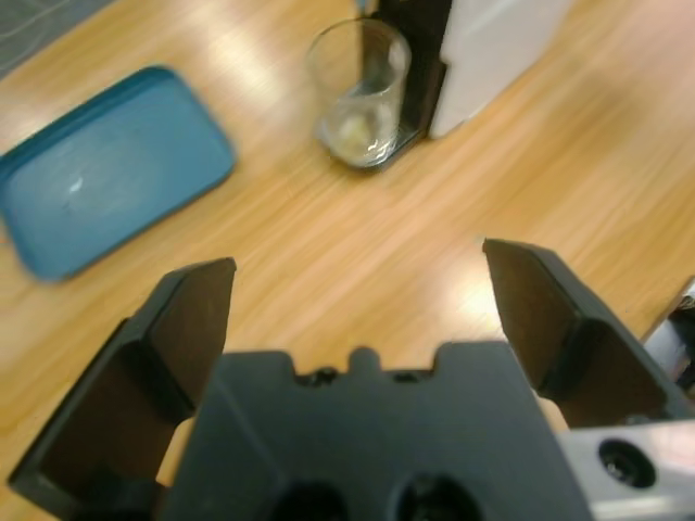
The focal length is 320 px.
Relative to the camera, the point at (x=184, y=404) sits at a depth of 0.085 meters.
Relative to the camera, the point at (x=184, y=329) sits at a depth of 0.087 meters.
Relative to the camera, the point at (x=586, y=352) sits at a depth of 0.074 meters.
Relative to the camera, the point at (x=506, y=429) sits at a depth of 0.045 meters.
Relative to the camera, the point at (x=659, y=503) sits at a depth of 0.040 meters.
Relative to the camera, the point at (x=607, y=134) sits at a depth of 0.343 meters.
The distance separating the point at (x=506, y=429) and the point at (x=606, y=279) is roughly 0.342 meters.
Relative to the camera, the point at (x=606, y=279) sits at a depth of 0.306 meters.
